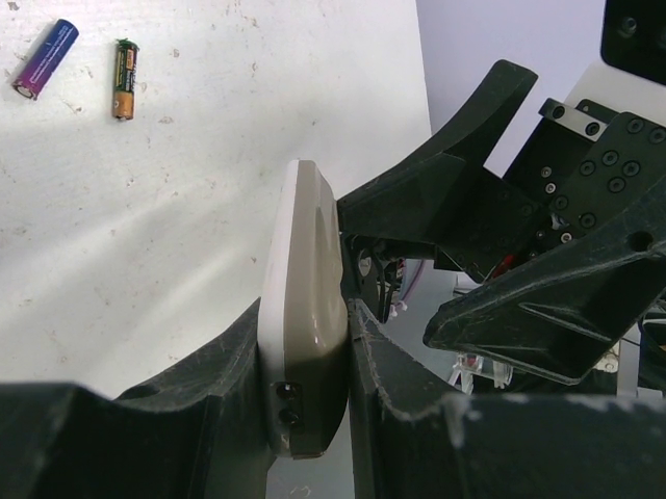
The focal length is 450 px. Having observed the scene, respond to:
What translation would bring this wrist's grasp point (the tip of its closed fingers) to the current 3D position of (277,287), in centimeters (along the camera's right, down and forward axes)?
(-0.7, -0.9, -3.8)

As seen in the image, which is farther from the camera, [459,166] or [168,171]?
[168,171]

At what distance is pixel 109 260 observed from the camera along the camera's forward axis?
0.823ft

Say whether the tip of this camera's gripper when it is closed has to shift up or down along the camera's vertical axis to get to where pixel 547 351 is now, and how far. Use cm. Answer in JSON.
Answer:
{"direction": "down", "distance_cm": 2.3}

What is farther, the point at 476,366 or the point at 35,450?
the point at 476,366

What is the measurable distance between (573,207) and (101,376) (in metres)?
0.258

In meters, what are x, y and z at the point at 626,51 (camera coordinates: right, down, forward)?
(0.129, -0.087, 0.198)

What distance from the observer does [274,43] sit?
0.371 m

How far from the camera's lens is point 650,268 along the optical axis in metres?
0.167

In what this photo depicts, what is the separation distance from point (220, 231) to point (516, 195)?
20.0 cm

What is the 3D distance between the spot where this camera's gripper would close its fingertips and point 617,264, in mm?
105

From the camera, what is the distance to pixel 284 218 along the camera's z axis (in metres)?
0.149

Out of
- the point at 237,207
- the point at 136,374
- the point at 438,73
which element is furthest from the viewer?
the point at 438,73

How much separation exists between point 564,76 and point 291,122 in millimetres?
485

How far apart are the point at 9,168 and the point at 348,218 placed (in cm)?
15.8

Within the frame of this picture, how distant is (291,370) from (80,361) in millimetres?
188

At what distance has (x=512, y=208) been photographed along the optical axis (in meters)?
0.224

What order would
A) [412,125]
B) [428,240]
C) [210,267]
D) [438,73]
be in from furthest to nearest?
1. [438,73]
2. [412,125]
3. [210,267]
4. [428,240]

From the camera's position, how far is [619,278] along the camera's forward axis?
0.173m

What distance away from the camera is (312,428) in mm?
109

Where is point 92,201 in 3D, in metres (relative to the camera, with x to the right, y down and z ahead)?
(-0.130, -0.026, 0.240)

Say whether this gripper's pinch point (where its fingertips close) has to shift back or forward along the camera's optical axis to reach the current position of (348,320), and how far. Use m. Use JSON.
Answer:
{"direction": "back", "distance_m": 0.030}

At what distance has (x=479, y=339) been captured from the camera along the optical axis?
0.539 feet

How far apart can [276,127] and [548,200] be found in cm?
23.0

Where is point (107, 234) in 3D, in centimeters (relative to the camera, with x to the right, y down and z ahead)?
(-12.5, -0.8, 24.9)

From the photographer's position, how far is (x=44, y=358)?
221mm

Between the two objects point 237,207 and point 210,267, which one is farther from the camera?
point 237,207
